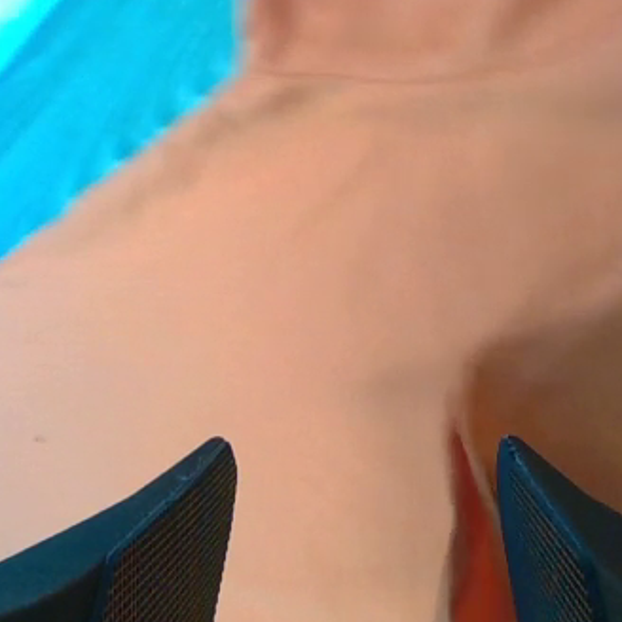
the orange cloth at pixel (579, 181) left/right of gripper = Right
